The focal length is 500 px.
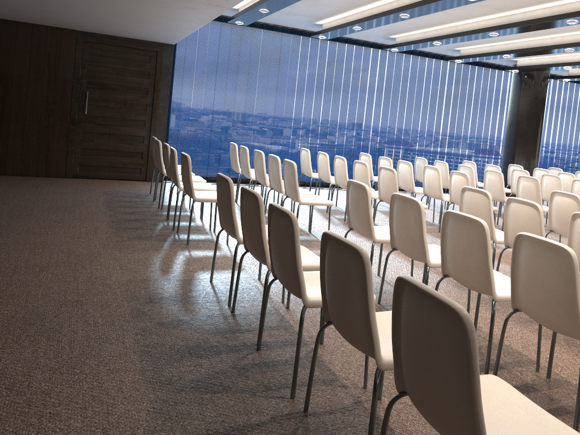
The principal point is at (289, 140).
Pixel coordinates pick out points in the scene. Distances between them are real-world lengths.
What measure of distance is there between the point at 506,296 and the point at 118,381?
7.06ft

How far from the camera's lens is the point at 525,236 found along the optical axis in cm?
255

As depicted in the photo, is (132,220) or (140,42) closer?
(132,220)

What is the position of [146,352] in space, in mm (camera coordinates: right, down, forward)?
(-789, 1161, 2728)

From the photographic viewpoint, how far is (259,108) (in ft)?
31.8

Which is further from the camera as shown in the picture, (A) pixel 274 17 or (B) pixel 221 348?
(A) pixel 274 17

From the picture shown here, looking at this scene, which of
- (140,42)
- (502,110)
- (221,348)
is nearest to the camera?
(221,348)

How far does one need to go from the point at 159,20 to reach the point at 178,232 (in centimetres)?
280

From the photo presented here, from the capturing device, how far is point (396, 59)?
10.8 meters

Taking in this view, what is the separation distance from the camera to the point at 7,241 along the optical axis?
4.49 meters

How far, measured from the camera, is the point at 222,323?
3193 mm

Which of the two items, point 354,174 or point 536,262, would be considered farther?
point 354,174

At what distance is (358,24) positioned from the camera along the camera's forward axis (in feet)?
25.3

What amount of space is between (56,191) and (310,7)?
4.69 meters

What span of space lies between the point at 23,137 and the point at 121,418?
696cm

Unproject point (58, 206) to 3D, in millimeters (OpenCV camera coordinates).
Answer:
(-2853, 807, 6107)

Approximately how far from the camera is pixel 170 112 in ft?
29.7

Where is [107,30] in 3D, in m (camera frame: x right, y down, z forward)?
(-2.89, -1.75, 7.88)

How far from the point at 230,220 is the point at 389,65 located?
26.0 feet

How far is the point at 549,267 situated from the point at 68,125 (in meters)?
7.69

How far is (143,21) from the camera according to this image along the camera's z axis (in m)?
6.65

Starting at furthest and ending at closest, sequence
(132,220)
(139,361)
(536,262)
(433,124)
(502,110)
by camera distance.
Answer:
(502,110) → (433,124) → (132,220) → (139,361) → (536,262)

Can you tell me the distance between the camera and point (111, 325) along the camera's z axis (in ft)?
9.85
